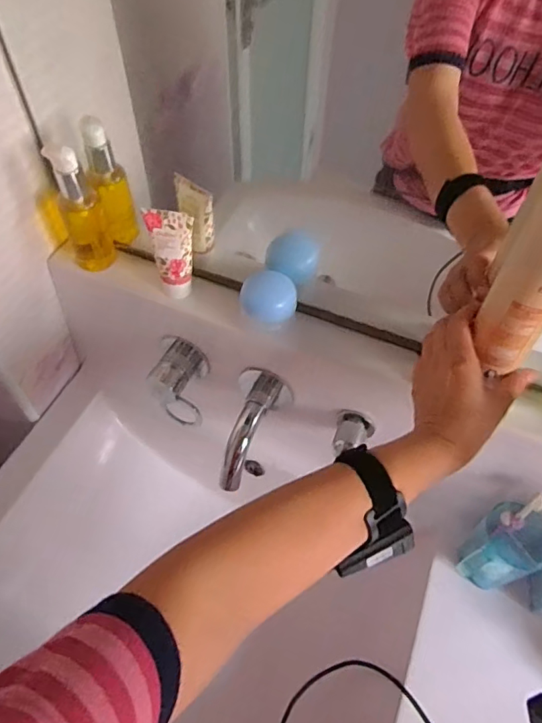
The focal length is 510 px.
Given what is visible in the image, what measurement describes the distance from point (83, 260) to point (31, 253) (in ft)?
0.190

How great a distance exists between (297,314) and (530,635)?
0.444 m

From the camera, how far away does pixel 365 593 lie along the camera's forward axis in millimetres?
609

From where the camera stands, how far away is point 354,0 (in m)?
1.988

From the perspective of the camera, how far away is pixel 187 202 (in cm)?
53.8

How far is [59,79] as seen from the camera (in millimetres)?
528

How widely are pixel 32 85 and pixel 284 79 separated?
4.575ft

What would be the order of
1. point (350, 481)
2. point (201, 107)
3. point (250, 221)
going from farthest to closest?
point (201, 107)
point (250, 221)
point (350, 481)

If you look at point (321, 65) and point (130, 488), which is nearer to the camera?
point (130, 488)

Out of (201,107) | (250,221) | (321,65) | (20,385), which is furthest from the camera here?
(321,65)

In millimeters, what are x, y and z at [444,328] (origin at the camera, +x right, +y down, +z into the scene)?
(151, -29, 439)

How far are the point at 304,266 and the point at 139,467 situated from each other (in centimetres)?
34.6

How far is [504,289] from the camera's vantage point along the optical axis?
0.393 m

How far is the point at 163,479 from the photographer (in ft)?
2.252

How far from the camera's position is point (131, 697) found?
23.6cm

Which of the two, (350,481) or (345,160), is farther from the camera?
(345,160)

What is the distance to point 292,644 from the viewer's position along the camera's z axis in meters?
0.596

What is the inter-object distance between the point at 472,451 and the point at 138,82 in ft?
2.562

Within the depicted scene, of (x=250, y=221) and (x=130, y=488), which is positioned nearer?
(x=130, y=488)

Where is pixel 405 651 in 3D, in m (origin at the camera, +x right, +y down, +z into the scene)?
(0.148, 0.317, 0.565)

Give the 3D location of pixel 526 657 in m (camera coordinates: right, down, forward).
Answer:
(0.285, 0.329, 0.572)

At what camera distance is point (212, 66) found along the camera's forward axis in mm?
1112

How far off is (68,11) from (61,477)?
1.703 ft
